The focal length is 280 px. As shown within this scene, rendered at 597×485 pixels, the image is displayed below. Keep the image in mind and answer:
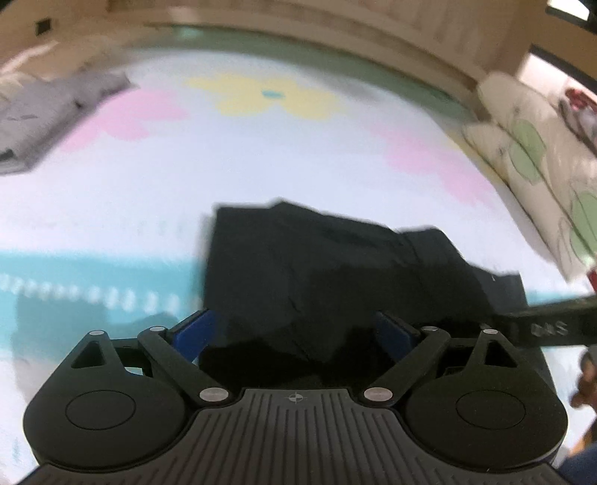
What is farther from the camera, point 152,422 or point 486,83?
point 486,83

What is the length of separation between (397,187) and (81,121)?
19.50 inches

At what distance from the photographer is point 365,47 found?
806 millimetres

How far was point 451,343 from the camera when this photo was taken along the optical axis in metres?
0.085

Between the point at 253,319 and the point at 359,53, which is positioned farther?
the point at 359,53

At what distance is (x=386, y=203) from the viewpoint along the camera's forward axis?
1.113 feet

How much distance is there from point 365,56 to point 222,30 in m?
0.537

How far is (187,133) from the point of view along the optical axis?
1.057 feet

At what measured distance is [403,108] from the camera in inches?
25.84

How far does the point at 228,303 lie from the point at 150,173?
182 millimetres

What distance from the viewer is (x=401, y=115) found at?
1.988 ft

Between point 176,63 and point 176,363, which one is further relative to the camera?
point 176,63

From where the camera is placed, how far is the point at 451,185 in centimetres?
43.6

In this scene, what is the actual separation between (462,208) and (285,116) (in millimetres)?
330

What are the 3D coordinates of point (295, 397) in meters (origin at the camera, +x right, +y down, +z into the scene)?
(-0.001, 0.036, 0.061)

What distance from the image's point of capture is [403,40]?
77.2 cm

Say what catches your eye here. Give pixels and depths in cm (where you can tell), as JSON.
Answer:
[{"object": "grey folded garment", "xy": [49, 119]}, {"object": "bed", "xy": [157, 168], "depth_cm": 26.7}, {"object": "black pants", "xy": [336, 269]}]

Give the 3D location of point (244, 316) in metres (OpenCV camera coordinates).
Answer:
(-0.038, 0.044, 0.178)
